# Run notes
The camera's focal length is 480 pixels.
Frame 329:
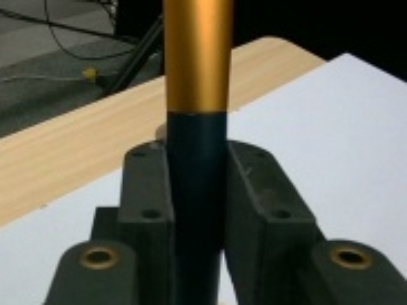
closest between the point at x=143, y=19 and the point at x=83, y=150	The point at x=83, y=150.
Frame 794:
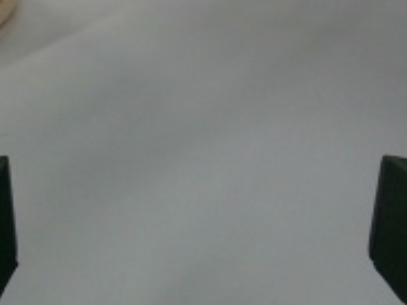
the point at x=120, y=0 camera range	31cm.
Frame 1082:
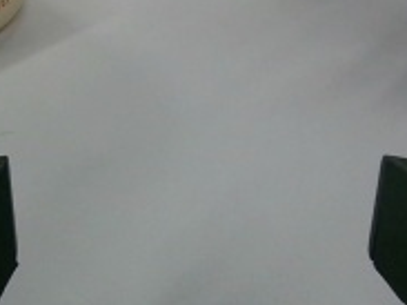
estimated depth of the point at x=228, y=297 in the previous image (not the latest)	18cm.
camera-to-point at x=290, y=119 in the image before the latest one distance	26cm.
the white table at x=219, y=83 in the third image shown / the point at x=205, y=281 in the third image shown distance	12cm.
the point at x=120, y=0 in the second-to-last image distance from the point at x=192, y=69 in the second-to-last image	8cm.
